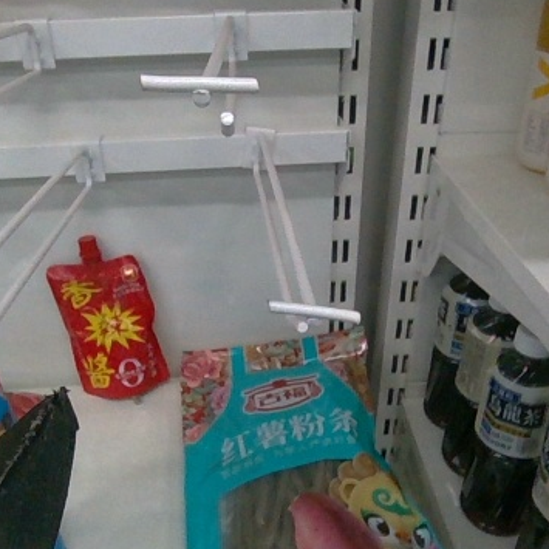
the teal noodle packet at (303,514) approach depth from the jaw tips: 9.4 in.
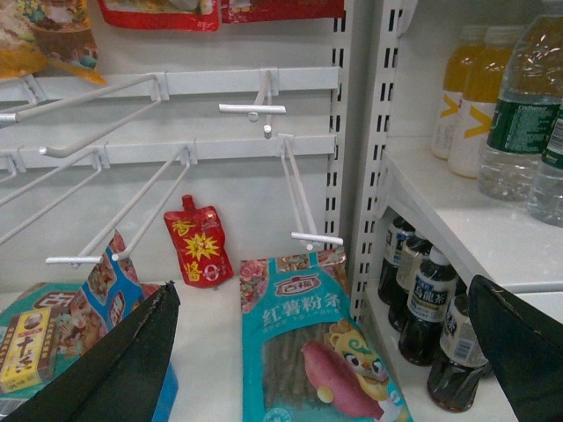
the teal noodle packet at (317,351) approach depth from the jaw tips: 9.4 in.
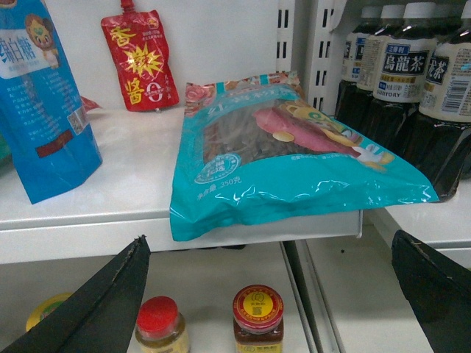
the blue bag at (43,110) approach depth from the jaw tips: 7.1 in.
